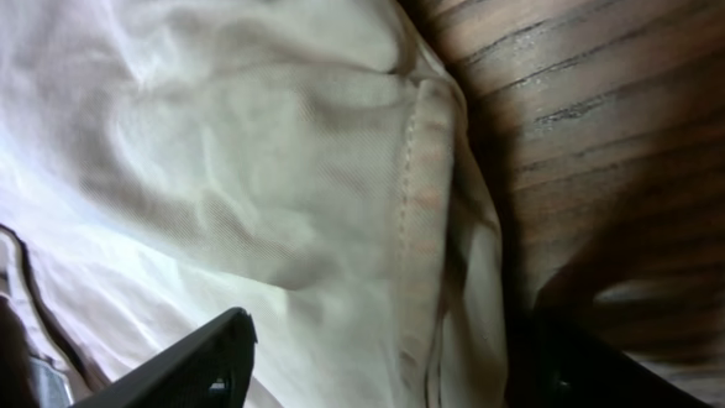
What's the distance to the fabric at (240, 168) from the camera position? Use a full sentence. Answer: Relative to the camera, the fabric at (240, 168) sits at a depth of 0.121 m.
on the wrist cam picture how far up or down is the fabric at (240, 168) from where the fingers aim
Use a full sentence. Answer: On the wrist cam picture, the fabric at (240, 168) is away from where the fingers aim, vertically, by 0.025 m up.
If I wanted my jaws lined up with the fabric at (240, 168), how far would I slide sideways? Use a full sentence. Answer: Seen from the wrist camera, the fabric at (240, 168) is offset from the fingertips by 0.046 m left.
